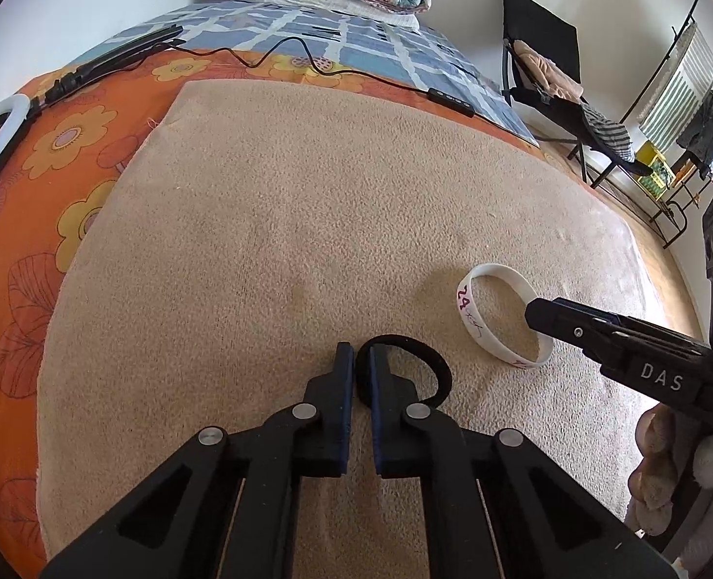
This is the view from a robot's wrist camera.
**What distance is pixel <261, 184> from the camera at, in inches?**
Roughly 6 inches.

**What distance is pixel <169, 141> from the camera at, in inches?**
Roughly 6 inches.

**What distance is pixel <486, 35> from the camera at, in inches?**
Roughly 39 inches.

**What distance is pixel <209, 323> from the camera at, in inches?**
Roughly 4 inches.

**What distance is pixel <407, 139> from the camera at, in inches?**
Roughly 9 inches.

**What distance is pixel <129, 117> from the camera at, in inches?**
Roughly 7 inches.

